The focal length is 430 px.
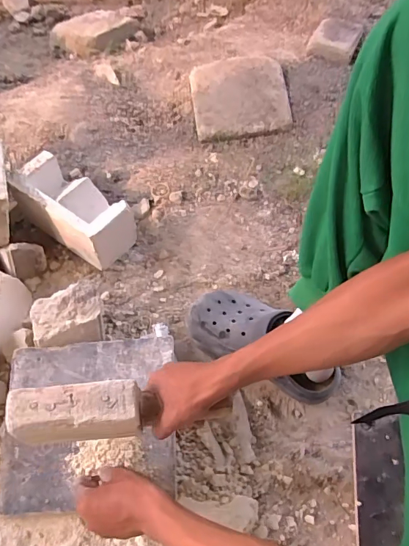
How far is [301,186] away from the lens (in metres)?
0.90

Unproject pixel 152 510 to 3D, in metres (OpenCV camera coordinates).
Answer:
(-0.054, 0.248, 0.409)

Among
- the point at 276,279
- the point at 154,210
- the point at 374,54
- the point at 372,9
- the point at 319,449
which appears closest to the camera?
the point at 374,54

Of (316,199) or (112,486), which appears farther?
(316,199)

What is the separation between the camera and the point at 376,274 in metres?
0.39

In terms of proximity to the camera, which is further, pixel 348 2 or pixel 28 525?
pixel 348 2

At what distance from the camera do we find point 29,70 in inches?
53.00

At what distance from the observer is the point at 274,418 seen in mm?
655

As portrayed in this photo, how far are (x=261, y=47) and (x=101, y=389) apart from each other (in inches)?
39.66

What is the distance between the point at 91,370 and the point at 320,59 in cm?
85.7

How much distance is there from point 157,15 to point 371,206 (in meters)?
1.40

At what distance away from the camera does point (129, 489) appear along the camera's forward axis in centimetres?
44.5

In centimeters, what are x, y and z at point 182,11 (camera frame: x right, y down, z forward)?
(-5.6, -80.8, 157.7)

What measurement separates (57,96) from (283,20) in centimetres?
62.6

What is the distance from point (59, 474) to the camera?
0.56m

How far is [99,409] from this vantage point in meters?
0.46

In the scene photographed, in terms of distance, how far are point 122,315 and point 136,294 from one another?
5.0cm

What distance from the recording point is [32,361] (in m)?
0.65

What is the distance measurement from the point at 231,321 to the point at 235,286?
0.400ft

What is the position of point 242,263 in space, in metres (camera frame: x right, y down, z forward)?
(0.076, -0.009, 0.821)

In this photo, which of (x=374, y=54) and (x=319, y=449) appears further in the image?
(x=319, y=449)

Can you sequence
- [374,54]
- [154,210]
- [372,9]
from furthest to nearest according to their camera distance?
1. [372,9]
2. [154,210]
3. [374,54]

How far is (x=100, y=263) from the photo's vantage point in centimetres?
81.2
